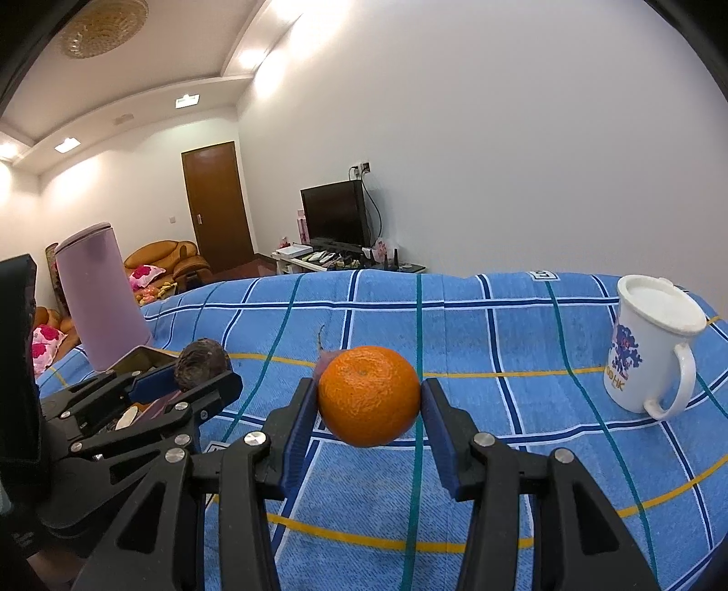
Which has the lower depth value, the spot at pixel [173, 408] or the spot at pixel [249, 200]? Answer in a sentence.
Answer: It looks like the spot at pixel [173, 408] is nearer.
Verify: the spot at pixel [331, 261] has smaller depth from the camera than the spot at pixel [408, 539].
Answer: no
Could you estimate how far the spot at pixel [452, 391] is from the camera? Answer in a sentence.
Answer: It's 22.6 cm away.
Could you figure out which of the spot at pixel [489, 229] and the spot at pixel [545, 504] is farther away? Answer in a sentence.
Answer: The farther one is the spot at pixel [489, 229].
